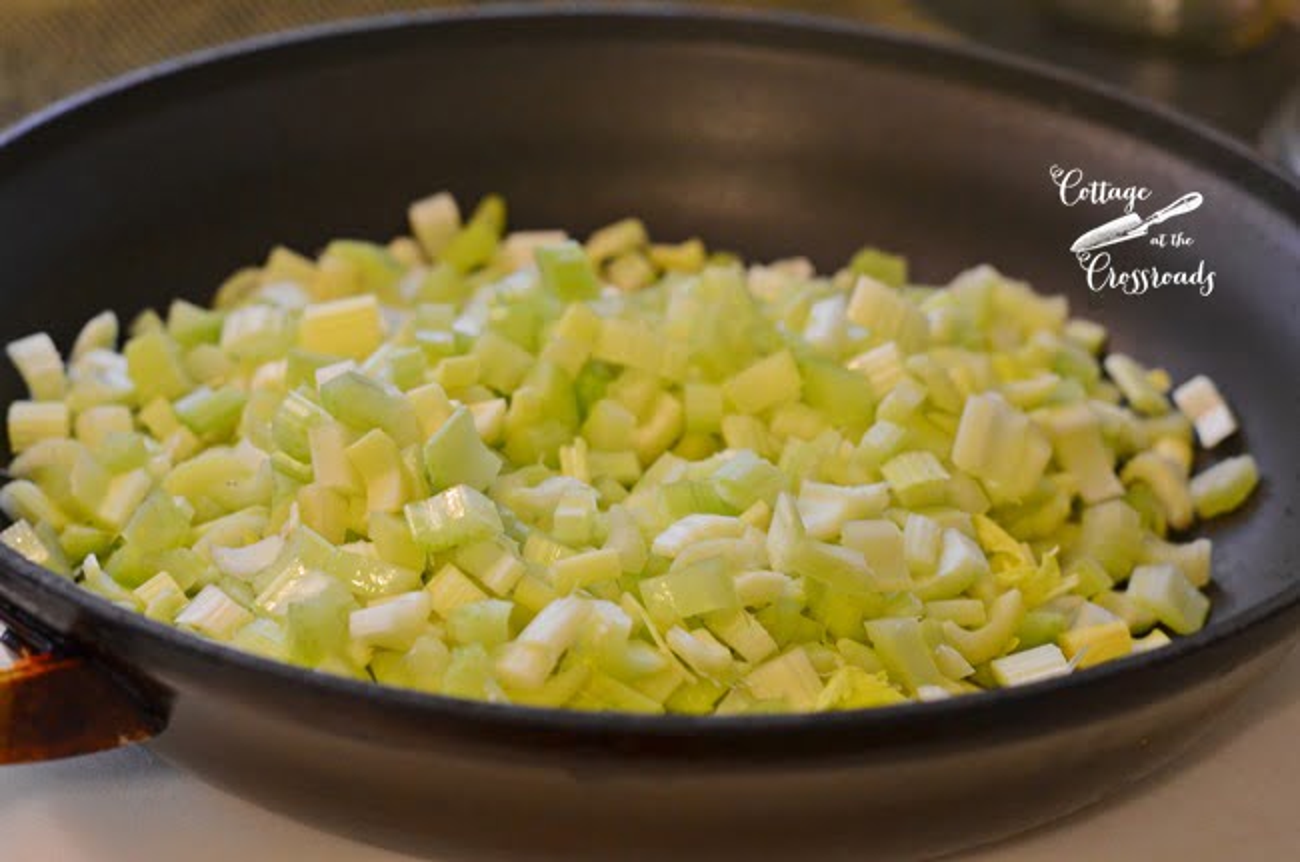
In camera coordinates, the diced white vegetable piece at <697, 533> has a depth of 42 centimetres.
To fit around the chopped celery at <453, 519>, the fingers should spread 1 centimetre.
